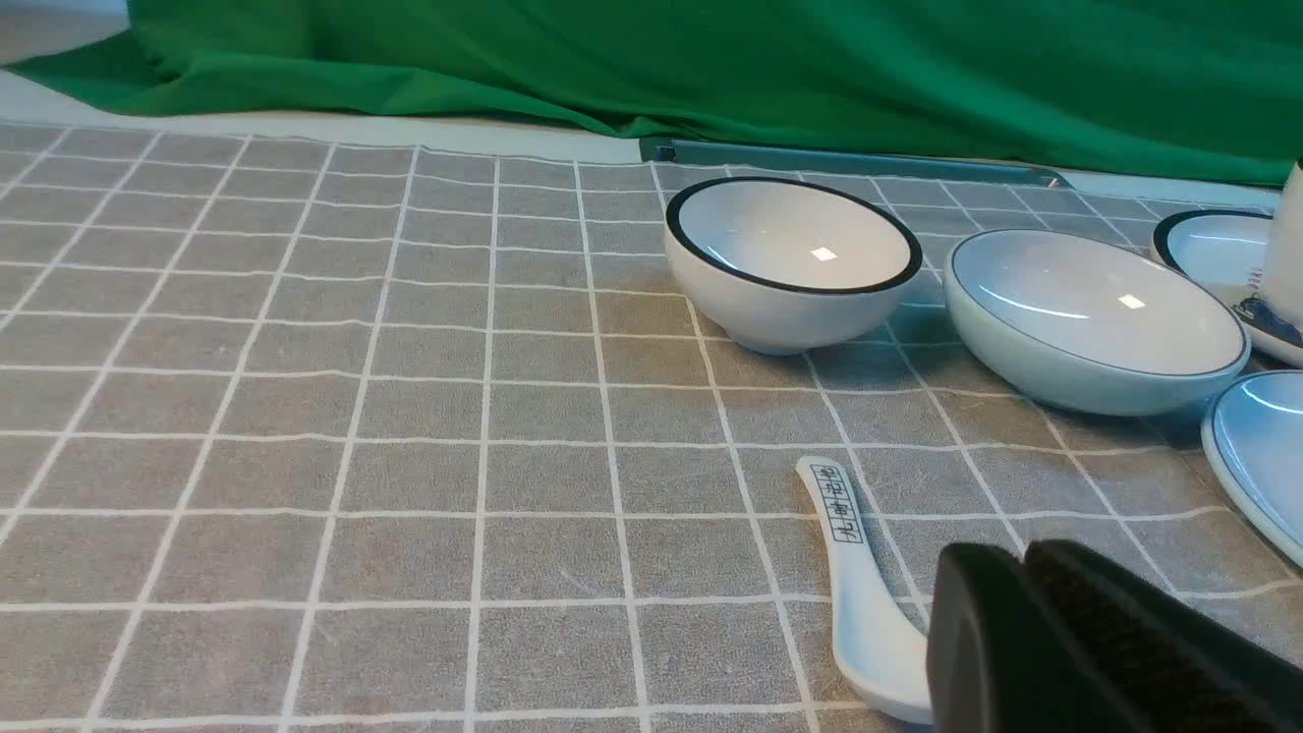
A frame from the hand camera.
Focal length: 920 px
the bowl at pixel (794, 258) real width = 0.107 m
